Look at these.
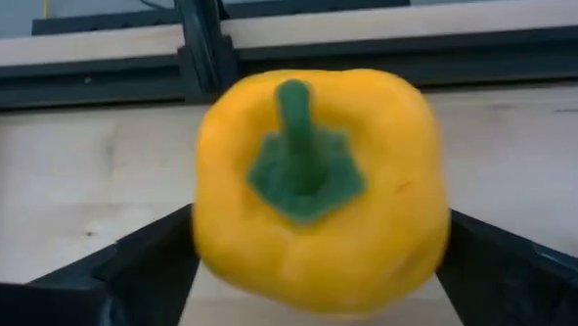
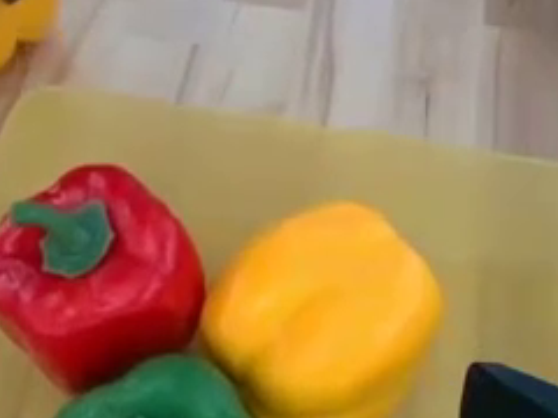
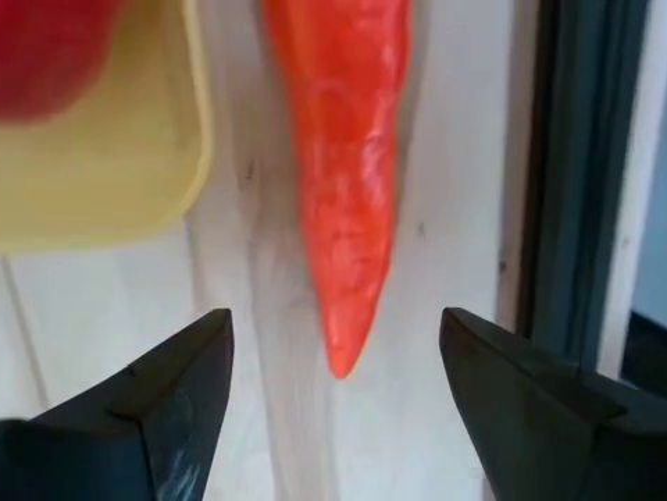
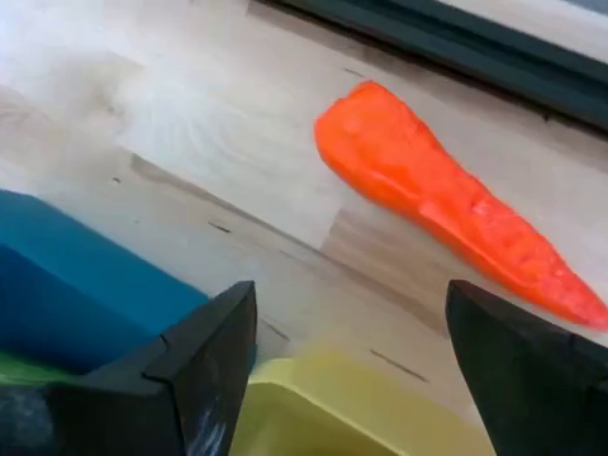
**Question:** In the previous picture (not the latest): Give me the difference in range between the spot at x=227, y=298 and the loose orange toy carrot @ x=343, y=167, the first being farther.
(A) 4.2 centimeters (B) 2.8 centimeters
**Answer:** (B)

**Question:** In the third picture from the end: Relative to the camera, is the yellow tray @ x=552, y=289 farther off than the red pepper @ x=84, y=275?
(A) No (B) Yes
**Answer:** (B)

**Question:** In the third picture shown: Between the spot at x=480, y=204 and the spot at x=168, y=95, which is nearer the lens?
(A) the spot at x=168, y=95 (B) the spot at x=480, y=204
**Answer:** (A)

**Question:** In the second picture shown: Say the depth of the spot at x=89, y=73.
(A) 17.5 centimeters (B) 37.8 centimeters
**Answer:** (B)

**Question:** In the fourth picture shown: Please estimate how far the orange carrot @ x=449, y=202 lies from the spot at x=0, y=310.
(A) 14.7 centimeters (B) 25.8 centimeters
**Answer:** (B)

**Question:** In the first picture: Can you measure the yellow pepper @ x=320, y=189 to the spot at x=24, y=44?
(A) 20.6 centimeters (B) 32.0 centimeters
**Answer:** (A)

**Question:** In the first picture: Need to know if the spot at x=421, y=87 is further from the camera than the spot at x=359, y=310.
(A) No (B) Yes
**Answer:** (B)

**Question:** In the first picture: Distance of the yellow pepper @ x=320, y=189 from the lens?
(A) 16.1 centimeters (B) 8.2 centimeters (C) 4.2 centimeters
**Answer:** (B)

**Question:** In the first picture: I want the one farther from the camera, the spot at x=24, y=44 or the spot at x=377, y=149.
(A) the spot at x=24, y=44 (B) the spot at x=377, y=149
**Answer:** (A)

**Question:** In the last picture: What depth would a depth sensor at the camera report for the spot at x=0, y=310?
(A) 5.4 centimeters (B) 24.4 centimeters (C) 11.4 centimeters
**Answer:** (B)

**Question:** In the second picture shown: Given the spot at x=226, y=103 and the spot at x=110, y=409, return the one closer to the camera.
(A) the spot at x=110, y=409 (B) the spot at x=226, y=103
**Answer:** (A)

